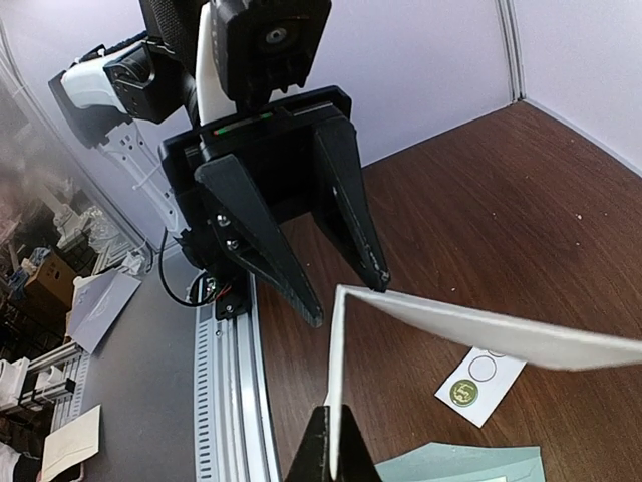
**What is the depth value of the point at 45,104 in meters?**
0.504

**Depth reading at the point at 39,295 in meters?**
2.120

**From this vantage point, how far off is the point at 118,445 in meters?**
0.436

